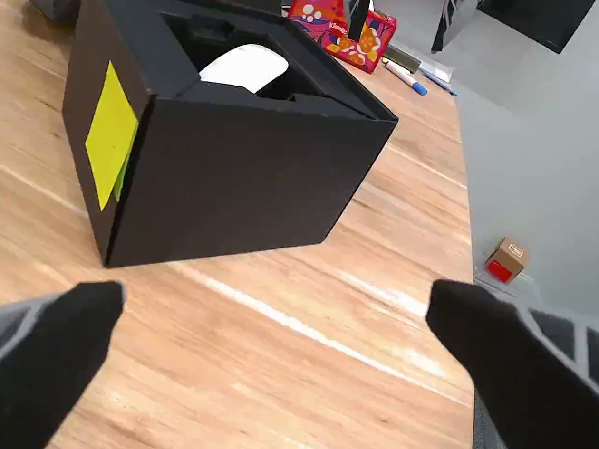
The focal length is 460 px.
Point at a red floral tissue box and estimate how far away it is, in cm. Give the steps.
Location: (316, 9)
Endpoints: (293, 2), (386, 47)
Apparent span = sqrt((386 - 293)^2 + (47 - 2)^2) = 103 px
Real span ≈ 22.7 cm
Depth = focal length * real span / apparent span = 460 * 22.7 / 103 = 101.4 cm
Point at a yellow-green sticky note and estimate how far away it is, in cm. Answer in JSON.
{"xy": [113, 127], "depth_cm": 31.0}
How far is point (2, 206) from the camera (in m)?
0.347
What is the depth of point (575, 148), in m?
1.435
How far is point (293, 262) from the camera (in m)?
0.434
